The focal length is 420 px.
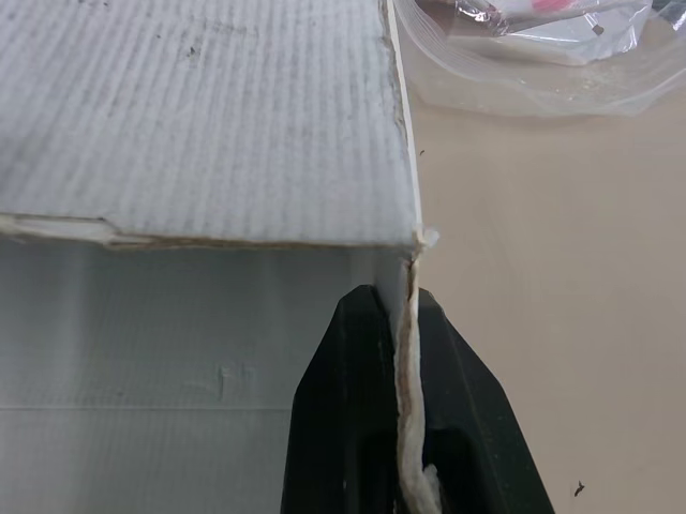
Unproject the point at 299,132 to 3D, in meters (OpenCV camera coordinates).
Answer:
(-0.007, -0.020, 0.066)

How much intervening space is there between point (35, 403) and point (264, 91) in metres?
0.11

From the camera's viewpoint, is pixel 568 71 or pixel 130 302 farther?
pixel 568 71

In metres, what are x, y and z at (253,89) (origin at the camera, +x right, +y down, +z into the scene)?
(-0.015, -0.029, 0.069)

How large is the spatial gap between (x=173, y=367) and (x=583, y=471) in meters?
0.12

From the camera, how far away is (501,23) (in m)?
0.20

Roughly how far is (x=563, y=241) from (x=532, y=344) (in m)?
0.05

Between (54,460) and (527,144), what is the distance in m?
0.21

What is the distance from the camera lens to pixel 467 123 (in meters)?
0.20

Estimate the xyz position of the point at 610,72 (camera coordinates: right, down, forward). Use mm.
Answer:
(145, -103, 224)

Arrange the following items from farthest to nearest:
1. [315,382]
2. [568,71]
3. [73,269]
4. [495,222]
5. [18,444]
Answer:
[568,71] → [495,222] → [73,269] → [18,444] → [315,382]

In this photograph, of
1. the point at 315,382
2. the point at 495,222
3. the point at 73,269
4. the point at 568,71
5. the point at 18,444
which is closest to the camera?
the point at 315,382

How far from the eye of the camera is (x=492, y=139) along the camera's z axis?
0.20 metres

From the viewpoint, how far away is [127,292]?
0.442 feet

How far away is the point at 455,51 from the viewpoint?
213 millimetres

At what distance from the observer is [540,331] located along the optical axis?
0.481ft

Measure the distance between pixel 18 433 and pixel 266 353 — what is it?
6.8cm

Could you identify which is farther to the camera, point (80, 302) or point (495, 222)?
point (495, 222)

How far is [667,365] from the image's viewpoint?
0.478ft

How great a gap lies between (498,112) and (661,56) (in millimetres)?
116

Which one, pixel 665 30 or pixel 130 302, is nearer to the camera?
pixel 130 302

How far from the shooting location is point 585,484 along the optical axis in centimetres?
12.2

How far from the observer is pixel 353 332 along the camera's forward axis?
0.07 m
